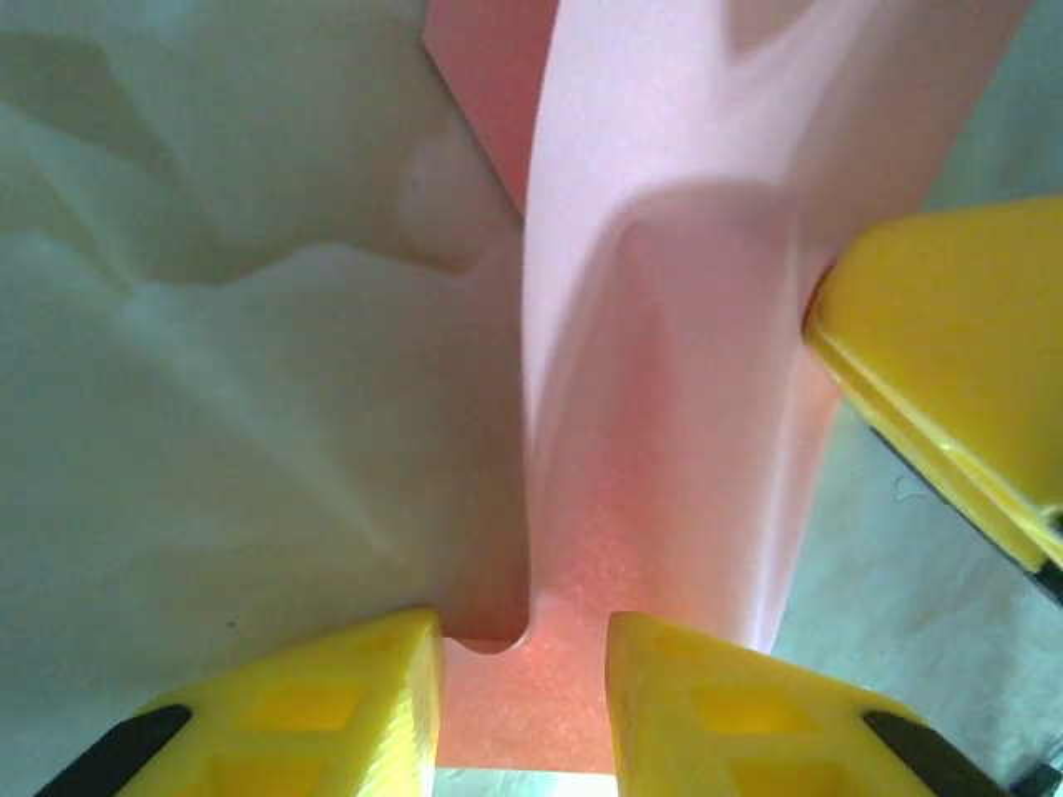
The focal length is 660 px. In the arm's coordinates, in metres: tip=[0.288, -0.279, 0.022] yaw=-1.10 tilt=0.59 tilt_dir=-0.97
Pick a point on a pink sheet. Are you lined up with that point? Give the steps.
Pink sheet: at (721, 140)
Spot straight below the gripper: (499, 614)
Offset right in the picture ≈ 0.035 m
Offset up in the picture ≈ 0.067 m
Picture right, in the arm's axes = (cos(yaw), sin(yaw)) = (cos(-1.10), sin(-1.10)) = (0.454, -0.891)
Picture up, in the arm's axes = (-sin(yaw), cos(yaw)) = (0.891, 0.454)
Move = offset right × picture right + offset up × picture up = 0.035 × (0.454, -0.891) + 0.067 × (0.891, 0.454) = (0.076, -0.001) m
New position = tip + move = (0.288, -0.279) + (0.076, -0.001) = (0.364, -0.280) m
Length of the move = √(0.076² + (-0.001)²) = 0.076 m
Lined up (within 0.02 m)? 0.076 ≥ 0.02, so no
